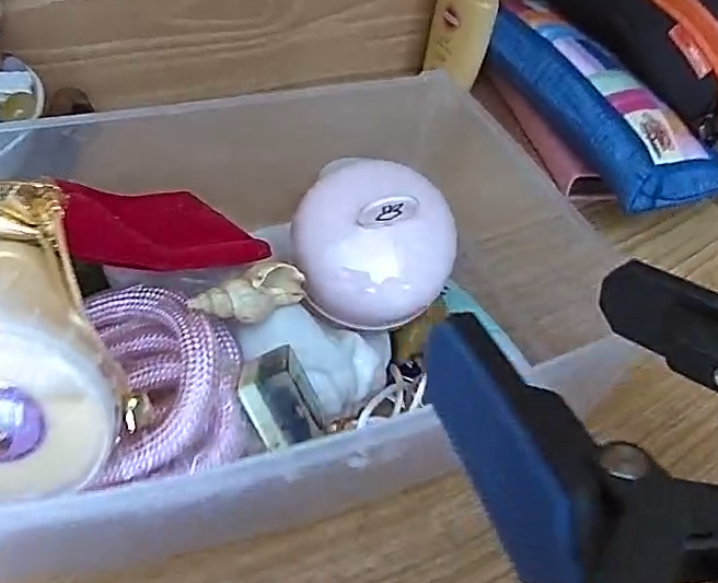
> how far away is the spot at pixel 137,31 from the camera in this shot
Seen from the camera, the spot at pixel 137,31 lies at a depth of 33.6 cm.
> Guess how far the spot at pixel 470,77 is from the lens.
The spot at pixel 470,77 is at a depth of 42.0 cm.
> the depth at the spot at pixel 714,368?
The distance between the lens and the spot at pixel 714,368 is 12.9 cm.
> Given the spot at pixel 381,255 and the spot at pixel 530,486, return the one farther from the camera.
Comparing the spot at pixel 530,486 and the spot at pixel 381,255, the more distant object is the spot at pixel 381,255.
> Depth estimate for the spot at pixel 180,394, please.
The distance between the camera and the spot at pixel 180,394 comes out to 19.1 cm.
